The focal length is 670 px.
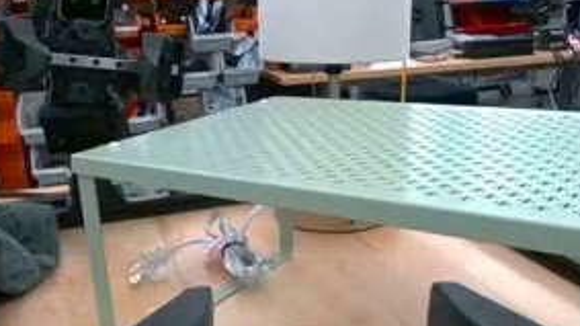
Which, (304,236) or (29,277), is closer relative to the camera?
(29,277)

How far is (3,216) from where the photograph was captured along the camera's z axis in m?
0.642

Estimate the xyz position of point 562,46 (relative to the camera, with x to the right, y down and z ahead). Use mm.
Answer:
(1133, -485, 2834)

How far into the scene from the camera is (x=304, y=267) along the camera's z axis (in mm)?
607

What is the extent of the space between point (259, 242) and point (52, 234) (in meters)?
0.212

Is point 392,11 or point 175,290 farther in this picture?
point 392,11

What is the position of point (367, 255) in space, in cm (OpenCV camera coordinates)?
(7.4, 8.9, 63.4)

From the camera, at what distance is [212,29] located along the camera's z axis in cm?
241.8

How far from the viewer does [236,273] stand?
57.7cm

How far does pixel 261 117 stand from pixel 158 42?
14.3 cm

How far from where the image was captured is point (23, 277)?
22.52 inches

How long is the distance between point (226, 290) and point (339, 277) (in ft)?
0.331

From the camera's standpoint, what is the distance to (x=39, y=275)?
0.591 meters

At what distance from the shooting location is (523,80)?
295.1 centimetres

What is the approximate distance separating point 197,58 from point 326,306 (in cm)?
200.6

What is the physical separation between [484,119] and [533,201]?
0.577 ft

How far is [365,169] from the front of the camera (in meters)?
0.351

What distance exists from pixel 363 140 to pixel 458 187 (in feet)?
0.383

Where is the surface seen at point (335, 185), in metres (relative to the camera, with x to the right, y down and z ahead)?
(0.021, 0.011, 0.325)

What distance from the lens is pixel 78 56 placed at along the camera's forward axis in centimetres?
57.3
